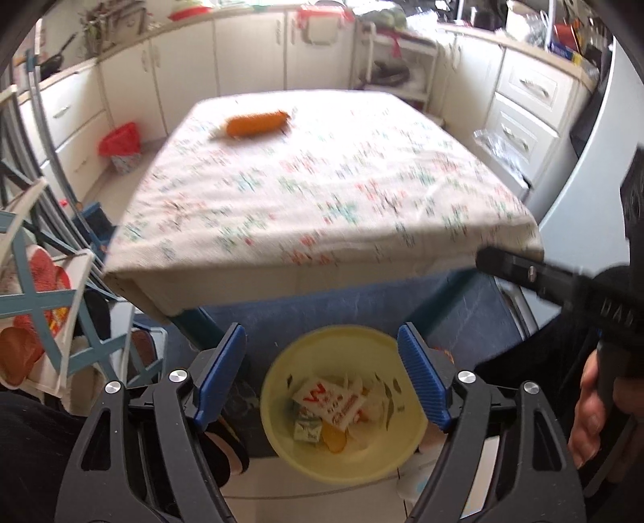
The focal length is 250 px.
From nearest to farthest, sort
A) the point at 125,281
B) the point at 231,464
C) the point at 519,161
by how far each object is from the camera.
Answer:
the point at 125,281, the point at 231,464, the point at 519,161

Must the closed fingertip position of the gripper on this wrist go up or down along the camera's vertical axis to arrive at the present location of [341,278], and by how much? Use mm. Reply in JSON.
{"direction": "up", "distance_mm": 21}

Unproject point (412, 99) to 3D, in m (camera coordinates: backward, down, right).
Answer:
(-1.020, -0.838, 0.476)

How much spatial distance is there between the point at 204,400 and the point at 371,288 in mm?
628

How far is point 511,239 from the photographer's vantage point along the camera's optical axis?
22.8cm

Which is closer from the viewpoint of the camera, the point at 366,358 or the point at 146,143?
the point at 366,358

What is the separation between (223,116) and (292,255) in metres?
0.368

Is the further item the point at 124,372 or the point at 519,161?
the point at 519,161

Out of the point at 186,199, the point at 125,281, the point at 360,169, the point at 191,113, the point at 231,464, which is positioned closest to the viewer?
the point at 125,281

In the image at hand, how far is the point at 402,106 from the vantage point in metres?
0.465

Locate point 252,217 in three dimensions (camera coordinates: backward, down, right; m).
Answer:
(-0.205, -0.038, -0.058)

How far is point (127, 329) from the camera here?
369 mm

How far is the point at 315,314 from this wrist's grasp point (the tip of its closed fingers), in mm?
492

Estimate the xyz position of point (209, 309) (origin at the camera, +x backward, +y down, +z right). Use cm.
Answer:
(-60.1, 12.4, -29.3)

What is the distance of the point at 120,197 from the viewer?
0.903 metres

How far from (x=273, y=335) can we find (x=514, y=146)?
0.993 m

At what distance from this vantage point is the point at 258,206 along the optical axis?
8.47 inches

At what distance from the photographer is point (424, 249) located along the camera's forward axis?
208 millimetres

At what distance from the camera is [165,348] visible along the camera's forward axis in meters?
0.513

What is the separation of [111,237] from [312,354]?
833 millimetres

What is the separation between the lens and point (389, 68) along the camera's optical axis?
92.0cm

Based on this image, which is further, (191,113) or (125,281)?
(191,113)

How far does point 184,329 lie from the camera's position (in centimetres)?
29.0

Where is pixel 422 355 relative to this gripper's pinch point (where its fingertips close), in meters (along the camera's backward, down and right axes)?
(0.044, 0.001, 0.040)

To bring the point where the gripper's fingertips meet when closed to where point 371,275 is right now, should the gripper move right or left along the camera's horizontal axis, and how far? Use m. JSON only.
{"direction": "right", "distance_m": 0.045}

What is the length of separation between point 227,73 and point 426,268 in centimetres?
137.0

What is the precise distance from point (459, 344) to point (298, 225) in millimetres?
592
